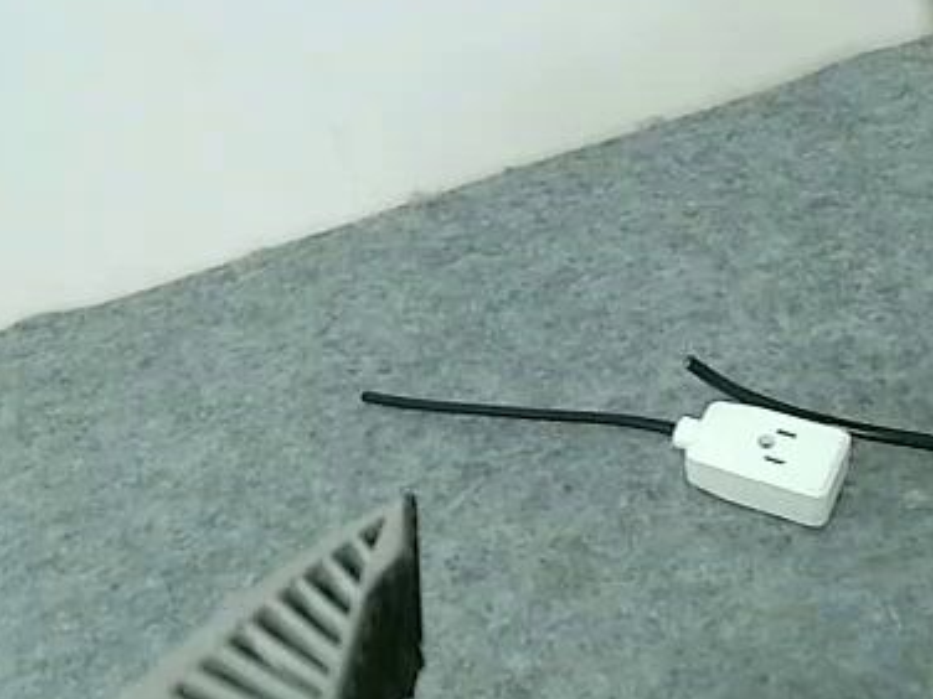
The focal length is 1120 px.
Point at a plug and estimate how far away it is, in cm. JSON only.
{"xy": [775, 464], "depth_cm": 36.9}
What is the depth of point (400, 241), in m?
0.52
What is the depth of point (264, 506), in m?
0.41
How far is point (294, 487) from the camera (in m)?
0.41
